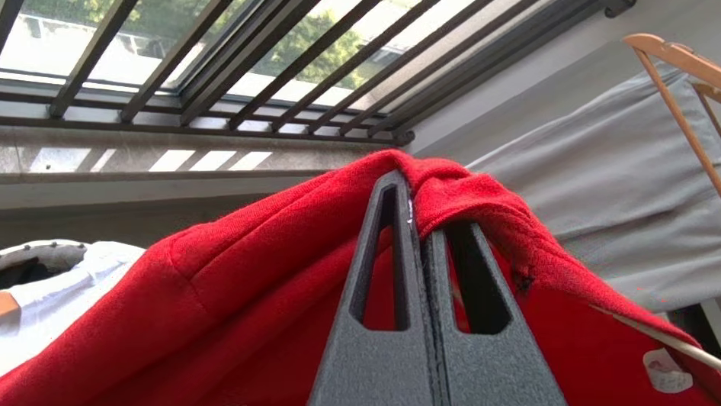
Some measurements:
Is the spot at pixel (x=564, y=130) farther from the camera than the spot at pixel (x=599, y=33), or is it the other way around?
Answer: The spot at pixel (x=599, y=33)
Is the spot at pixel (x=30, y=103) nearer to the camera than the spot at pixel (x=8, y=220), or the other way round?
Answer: The spot at pixel (x=30, y=103)
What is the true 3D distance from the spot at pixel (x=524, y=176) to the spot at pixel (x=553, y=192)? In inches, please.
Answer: About 2.5 in
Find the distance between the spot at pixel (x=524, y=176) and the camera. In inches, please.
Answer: About 36.8 in
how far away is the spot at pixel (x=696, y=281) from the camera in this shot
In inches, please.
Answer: About 29.2 in
